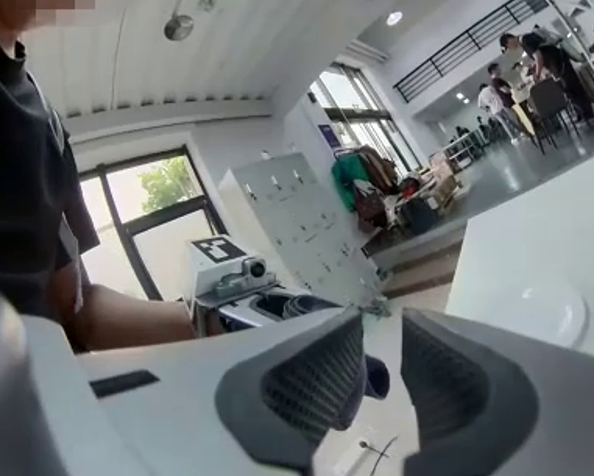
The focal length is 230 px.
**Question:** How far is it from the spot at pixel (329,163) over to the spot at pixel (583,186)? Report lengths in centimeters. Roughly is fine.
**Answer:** 340 cm

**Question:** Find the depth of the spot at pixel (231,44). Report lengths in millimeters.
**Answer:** 1880 mm

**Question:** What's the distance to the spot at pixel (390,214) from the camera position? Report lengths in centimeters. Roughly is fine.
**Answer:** 320 cm

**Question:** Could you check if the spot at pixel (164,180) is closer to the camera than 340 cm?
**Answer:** yes

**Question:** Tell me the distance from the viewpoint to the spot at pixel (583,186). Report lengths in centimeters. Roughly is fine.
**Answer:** 29 cm

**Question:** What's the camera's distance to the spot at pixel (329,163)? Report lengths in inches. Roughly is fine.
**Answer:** 138 in

